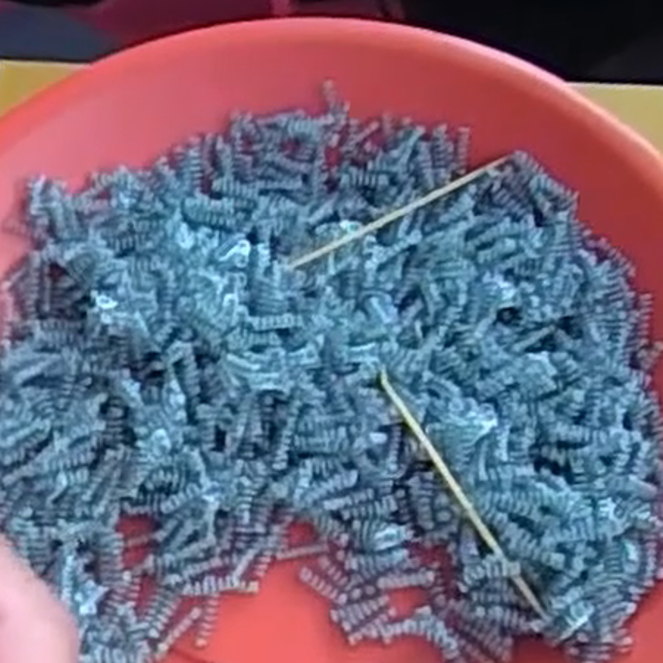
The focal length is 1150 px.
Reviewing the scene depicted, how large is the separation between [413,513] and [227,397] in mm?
47

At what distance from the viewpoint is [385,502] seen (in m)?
0.24

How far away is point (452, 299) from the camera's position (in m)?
0.26

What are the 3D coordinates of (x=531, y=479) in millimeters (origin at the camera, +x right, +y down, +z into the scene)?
(41, 31, 239)

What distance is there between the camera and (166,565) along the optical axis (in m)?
0.24

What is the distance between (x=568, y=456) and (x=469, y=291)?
0.146ft

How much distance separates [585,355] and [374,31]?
0.308 ft

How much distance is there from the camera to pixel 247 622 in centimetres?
23.8

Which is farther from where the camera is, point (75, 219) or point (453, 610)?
point (75, 219)

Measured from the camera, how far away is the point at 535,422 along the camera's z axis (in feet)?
0.81

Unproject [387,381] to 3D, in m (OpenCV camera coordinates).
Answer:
(0.012, 0.011, 0.247)

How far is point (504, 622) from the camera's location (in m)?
0.23

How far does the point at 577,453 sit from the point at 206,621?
0.08 meters

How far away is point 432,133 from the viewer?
0.910ft

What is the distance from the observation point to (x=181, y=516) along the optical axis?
242mm

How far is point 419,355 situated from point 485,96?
67 millimetres

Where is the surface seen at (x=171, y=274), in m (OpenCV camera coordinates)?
(-0.036, -0.013, 0.262)

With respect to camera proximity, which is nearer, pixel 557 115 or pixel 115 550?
pixel 115 550

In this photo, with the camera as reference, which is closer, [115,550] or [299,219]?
[115,550]

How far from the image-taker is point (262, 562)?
0.790ft
